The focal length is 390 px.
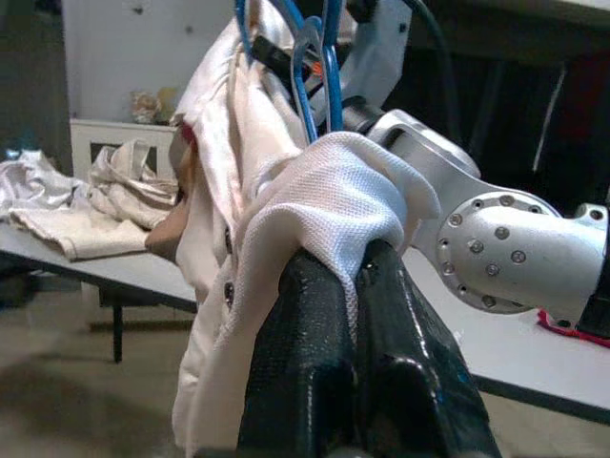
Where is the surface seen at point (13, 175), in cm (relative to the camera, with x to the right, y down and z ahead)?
(-55.2, -10.5, 71.7)

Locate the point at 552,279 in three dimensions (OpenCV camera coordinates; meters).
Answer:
(0.110, 0.022, 0.171)

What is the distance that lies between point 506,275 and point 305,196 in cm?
13.9

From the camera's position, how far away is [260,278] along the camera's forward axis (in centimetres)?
8.2

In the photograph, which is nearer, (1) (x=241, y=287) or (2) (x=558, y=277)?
(1) (x=241, y=287)

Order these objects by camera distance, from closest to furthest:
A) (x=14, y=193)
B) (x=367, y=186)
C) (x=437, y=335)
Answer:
1. (x=437, y=335)
2. (x=367, y=186)
3. (x=14, y=193)

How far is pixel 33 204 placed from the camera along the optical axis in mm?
700

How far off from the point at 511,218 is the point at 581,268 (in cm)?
3.5

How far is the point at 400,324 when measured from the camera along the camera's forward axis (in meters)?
0.06

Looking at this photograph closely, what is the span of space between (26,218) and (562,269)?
0.73 m

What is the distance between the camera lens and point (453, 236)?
193mm

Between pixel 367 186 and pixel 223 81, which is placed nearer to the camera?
pixel 367 186

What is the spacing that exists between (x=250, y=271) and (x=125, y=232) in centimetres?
59.2

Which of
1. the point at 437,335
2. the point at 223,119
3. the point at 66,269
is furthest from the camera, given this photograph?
the point at 66,269

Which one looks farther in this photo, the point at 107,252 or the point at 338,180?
the point at 107,252

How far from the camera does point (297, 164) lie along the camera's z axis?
9.7 cm

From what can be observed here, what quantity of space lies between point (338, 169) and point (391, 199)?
15 mm

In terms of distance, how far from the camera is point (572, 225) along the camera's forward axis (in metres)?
0.17

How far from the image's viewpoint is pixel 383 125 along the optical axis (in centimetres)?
20.6

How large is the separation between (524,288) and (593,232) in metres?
0.04

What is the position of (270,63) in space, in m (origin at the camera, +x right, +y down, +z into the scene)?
(-0.022, -0.097, 0.222)

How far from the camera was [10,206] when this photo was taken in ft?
2.21

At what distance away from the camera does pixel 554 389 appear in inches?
13.60
